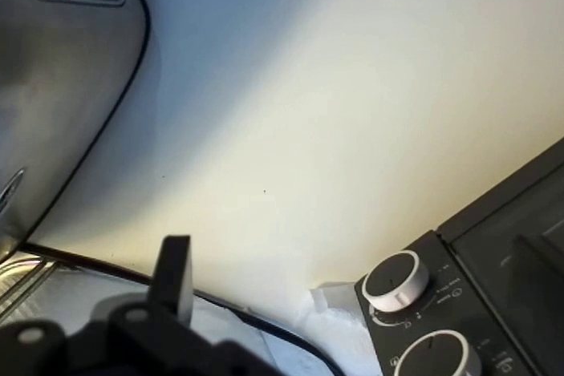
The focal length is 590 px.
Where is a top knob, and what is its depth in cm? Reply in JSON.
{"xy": [395, 281], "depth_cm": 35.6}
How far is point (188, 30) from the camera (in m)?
0.403
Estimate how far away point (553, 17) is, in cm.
37.1
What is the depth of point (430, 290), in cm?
35.7
